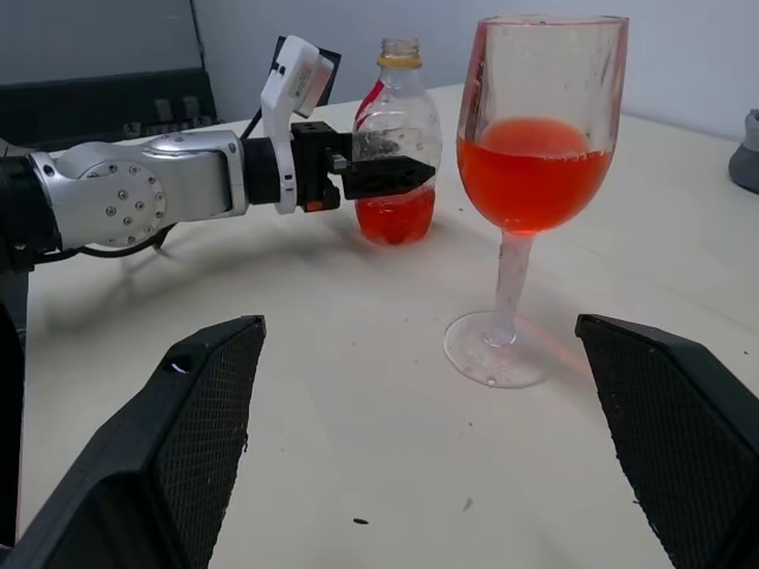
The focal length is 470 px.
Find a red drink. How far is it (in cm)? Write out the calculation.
Pixel: (530, 174)
Endpoints: (461, 175), (604, 175)
Span in pixels = 604 - 461 = 143 px
Actual span ≈ 6.1 cm
Depth = focal length × actual span / span in pixels = 470 × 6.1 / 143 = 20.0 cm
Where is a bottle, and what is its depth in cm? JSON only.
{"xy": [396, 123], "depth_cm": 34.1}
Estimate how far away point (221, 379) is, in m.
0.08
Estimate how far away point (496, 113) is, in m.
0.19
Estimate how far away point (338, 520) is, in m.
0.21
